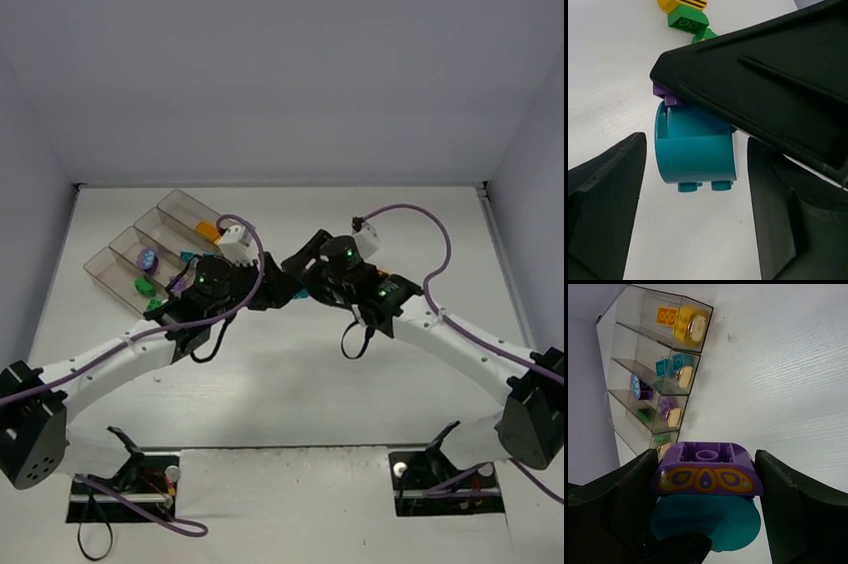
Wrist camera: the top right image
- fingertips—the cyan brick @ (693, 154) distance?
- 1.1 in
